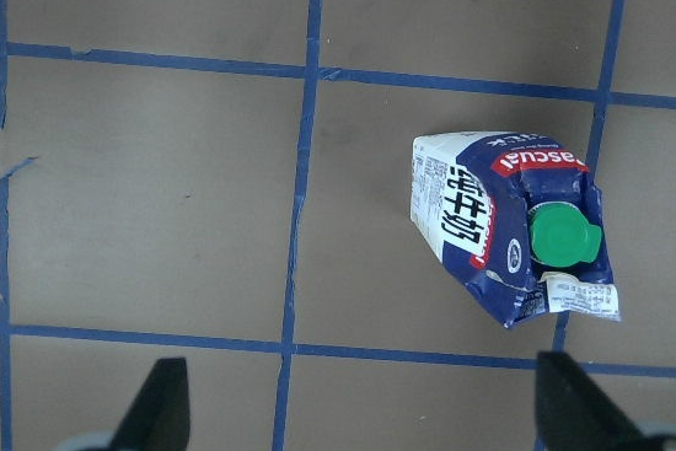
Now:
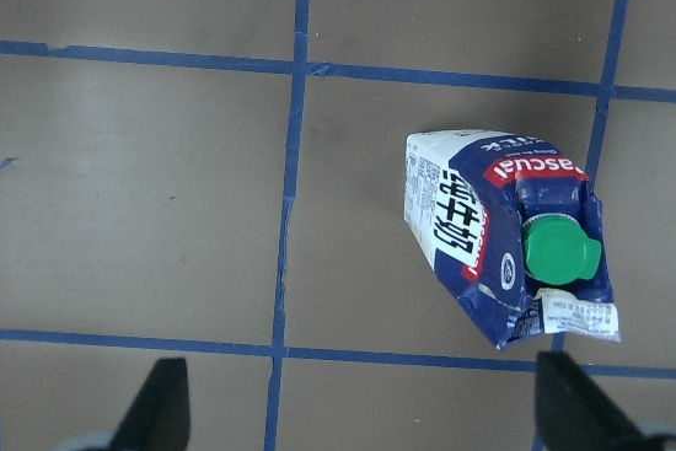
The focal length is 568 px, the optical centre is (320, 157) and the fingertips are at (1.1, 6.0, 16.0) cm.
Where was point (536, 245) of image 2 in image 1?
[540, 230]
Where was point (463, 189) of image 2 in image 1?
[470, 183]
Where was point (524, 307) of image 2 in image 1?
[530, 288]
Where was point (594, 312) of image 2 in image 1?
[595, 293]
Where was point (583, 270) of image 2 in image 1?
[584, 253]
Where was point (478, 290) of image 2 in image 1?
[486, 276]
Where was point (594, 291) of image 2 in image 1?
[595, 274]
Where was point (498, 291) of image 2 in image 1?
[505, 275]
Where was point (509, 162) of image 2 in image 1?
[514, 155]
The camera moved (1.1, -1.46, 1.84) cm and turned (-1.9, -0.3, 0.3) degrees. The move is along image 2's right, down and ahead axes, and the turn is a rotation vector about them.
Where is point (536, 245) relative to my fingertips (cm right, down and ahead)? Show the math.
In image 1: (540, 230)
Lens distortion: small
Corrected for the turn = (540, 230) rotated by (1.9, 0.3, -0.3) degrees = (543, 210)
Disparity in y = 210 - 245 = -35 px
Pixels from centre = 210 - 157 = 53 px
Depth = (focal length × move down - pixels from centre × move ahead) / disparity = (568 × (-1.46) - 53 × 1.84) / (-35) = (-829.28 - 97.52) / (-35) = -926.8 / (-35) = 26.5 cm
Right of the camera = (x - centre x) × depth / focal length = (536 - 320) × 26.5 / 568 = 10.1 cm
Down from the camera = (y - centre y) × depth / focal length = (245 - 157) × 26.5 / 568 = 4.1 cm
From the fingertips = (right, down, depth) - fingertips = (10.1, 4.1, 26.5) - (1.1, 6.0, 16.0) = (9.0, -1.9, 10.5) cm
Is that point where the fingertips would close? no
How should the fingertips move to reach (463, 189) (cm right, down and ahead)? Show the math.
In image 1: (470, 183)
Lens distortion: small
Corrected for the turn = (470, 183) rotated by (1.9, 0.3, -0.3) degrees = (473, 163)
Disparity in y = 163 - 189 = -26 px
Pixels from centre = 163 - 157 = 6 px
Depth = (focal length × move down - pixels from centre × move ahead) / disparity = (568 × (-1.46) - 6 × 1.84) / (-26) = (-829.28 - 11.04) / (-26) = -840.32 / (-26) = 32.3 cm
Right of the camera = (x - centre x) × depth / focal length = (463 - 320) × 32.3 / 568 = 8.1 cm
Down from the camera = (y - centre y) × depth / focal length = (189 - 157) × 32.3 / 568 = 1.8 cm
From the fingertips = (right, down, depth) - fingertips = (8.1, 1.8, 32.3) - (1.1, 6.0, 16.0) = (7.0, -4.2, 16.3) cm
Is that point where the fingertips would close? no
